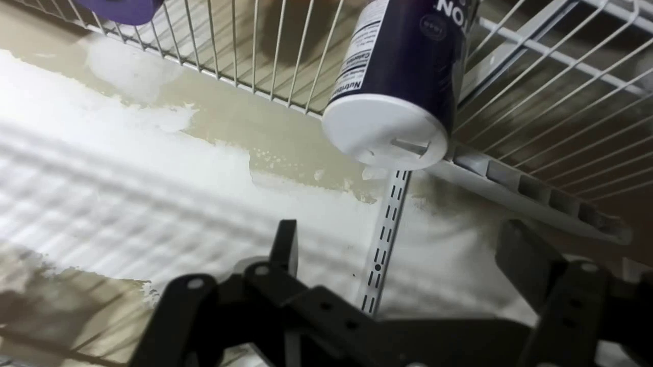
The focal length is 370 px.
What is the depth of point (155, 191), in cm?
48.0
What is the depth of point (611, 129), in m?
0.370
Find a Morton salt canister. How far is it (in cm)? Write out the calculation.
Location: (391, 108)
Opposite edges: (342, 65), (460, 90)
Span in the image = √((460 - 342)² + (90 - 65)²) = 121 px
Real span ≈ 7.6 cm
Depth = focal length · real span / span in the image = 370 · 7.6 / 121 = 23.2 cm
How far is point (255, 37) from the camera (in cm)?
41.4
